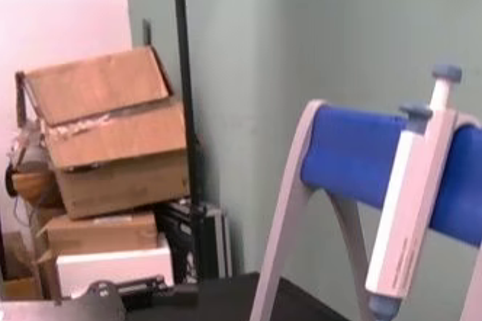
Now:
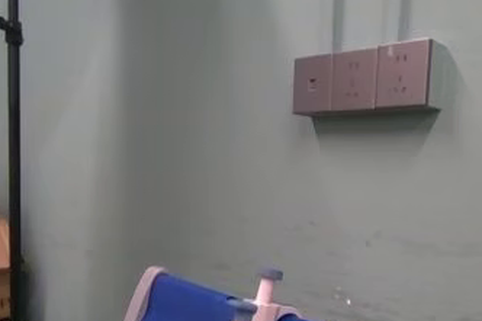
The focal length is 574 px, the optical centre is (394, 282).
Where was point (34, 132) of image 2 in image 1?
[199, 11]
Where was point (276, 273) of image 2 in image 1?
[455, 72]
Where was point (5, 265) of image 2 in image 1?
[183, 145]
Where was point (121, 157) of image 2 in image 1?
[279, 24]
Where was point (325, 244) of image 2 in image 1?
out of view
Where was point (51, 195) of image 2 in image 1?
[218, 73]
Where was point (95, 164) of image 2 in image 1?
[255, 36]
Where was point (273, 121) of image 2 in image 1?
out of view
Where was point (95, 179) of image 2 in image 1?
[256, 51]
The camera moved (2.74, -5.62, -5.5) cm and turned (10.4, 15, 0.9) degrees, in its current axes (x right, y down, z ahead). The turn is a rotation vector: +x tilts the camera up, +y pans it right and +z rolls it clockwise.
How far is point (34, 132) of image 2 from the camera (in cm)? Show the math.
Same point in image 1: (199, 11)
Lens distortion: too large to triangulate
Estimated depth ~ 162.7 cm
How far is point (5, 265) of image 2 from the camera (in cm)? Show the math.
Same point in image 1: (183, 145)
Lens distortion: too large to triangulate
Estimated depth ~ 162.5 cm
